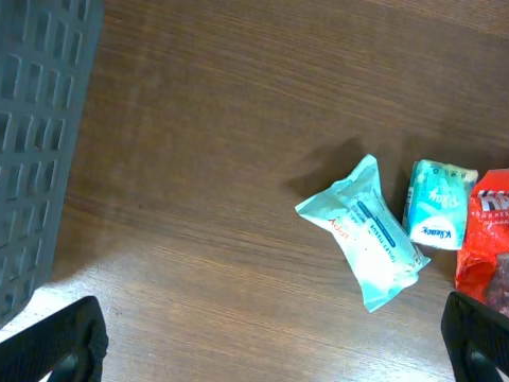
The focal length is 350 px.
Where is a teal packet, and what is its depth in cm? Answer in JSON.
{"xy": [346, 210], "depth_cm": 30.2}
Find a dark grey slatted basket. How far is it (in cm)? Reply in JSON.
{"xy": [14, 44], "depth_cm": 21.4}
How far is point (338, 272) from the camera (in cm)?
35.0
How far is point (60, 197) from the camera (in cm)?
34.1
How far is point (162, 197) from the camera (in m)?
0.348
